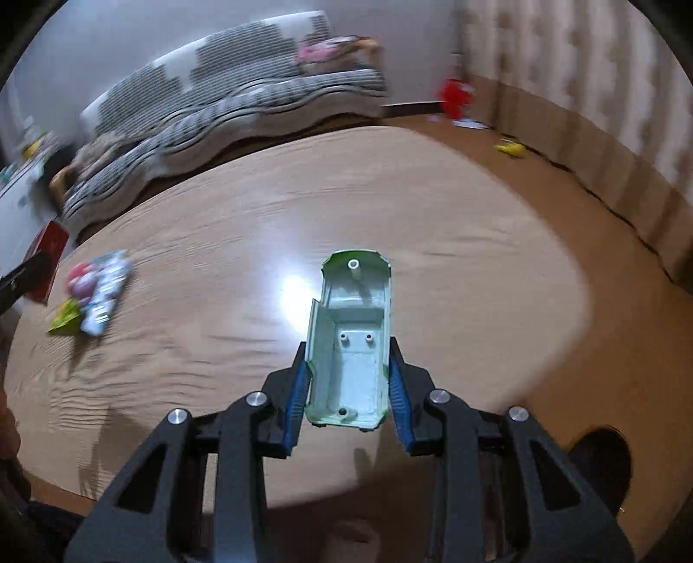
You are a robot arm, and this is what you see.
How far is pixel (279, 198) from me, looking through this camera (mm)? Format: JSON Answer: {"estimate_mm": 316}
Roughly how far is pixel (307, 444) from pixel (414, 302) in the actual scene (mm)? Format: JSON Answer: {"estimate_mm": 128}
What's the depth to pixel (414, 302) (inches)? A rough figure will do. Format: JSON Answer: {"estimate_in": 8}
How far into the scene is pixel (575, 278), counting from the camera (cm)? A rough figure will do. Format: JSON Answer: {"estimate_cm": 19}
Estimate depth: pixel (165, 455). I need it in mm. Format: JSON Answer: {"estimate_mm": 45}
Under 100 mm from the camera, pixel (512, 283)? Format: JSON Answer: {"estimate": false}
